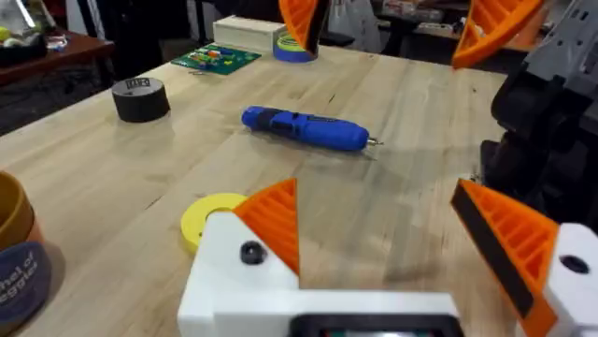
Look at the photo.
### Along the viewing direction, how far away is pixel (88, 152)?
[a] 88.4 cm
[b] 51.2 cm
[b]

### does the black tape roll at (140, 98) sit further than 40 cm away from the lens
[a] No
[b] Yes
[b]

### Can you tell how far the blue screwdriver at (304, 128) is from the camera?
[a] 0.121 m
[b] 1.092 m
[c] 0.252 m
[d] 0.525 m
[d]

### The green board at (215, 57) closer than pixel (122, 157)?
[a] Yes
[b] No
[b]

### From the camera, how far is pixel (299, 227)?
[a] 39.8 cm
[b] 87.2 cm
[a]

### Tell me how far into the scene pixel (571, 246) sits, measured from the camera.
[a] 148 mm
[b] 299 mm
[a]

